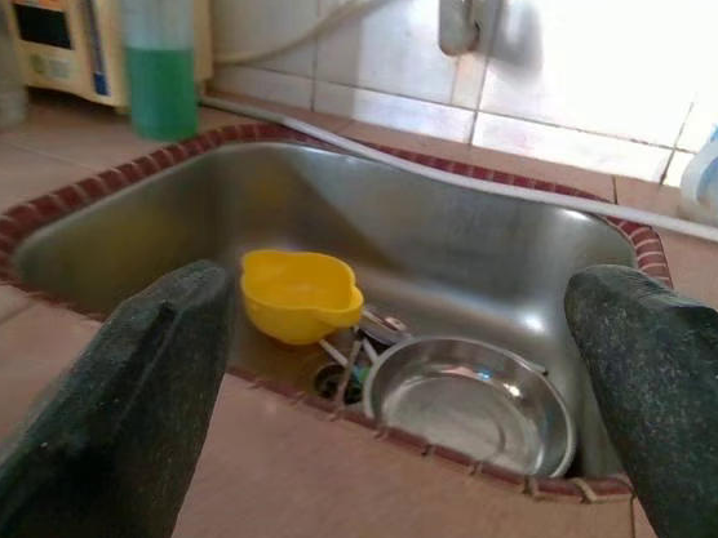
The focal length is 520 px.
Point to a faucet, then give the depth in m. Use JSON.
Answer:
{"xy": [464, 4], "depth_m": 0.444}

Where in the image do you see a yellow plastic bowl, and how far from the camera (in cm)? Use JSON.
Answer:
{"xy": [297, 293], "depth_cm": 51.6}

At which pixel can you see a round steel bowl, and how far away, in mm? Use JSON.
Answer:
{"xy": [471, 405], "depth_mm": 442}

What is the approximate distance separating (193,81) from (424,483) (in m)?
0.412

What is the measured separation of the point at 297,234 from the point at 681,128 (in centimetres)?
38.8

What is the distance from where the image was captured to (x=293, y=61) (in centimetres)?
58.5

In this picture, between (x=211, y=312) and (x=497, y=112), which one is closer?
(x=211, y=312)

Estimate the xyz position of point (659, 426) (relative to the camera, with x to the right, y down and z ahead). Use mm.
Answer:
(42, 22, 73)

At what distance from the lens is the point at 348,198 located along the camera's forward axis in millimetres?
530

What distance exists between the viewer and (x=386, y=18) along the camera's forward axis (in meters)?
0.528

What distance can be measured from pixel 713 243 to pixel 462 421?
9.52 inches

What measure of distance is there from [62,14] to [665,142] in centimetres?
56.9

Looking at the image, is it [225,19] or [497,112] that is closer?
[497,112]

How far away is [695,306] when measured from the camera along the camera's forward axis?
2.93 inches

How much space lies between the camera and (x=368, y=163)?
0.504 metres

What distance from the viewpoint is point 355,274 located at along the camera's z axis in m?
0.556

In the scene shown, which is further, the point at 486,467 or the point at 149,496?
the point at 486,467

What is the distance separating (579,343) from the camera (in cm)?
9.8

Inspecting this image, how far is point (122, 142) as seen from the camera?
0.464 m

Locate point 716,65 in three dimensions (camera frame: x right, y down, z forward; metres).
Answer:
(0.313, -0.179, 0.445)
